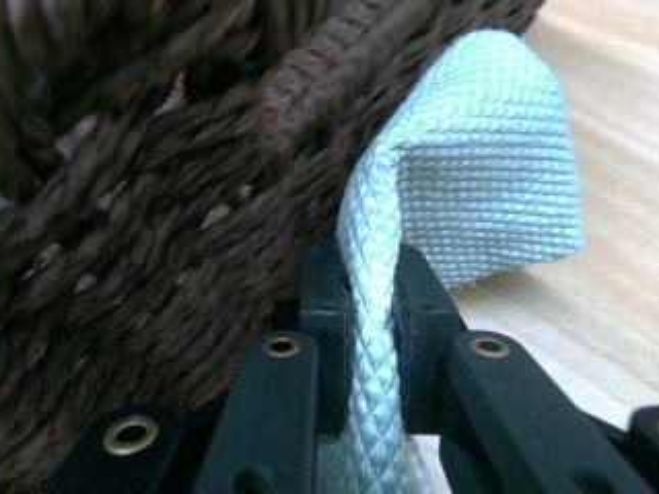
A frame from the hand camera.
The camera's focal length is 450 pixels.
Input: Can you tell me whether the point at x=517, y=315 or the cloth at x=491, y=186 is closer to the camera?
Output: The cloth at x=491, y=186, I think.
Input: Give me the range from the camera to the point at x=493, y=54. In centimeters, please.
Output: Roughly 10.0 cm.
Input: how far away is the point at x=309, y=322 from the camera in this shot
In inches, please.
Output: It's about 3.0 in away.
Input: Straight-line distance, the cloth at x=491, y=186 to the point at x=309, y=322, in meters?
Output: They're about 0.057 m apart.
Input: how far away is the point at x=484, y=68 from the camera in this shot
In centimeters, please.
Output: The depth is 9.7 cm.
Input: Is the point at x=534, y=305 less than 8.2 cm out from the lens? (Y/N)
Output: N
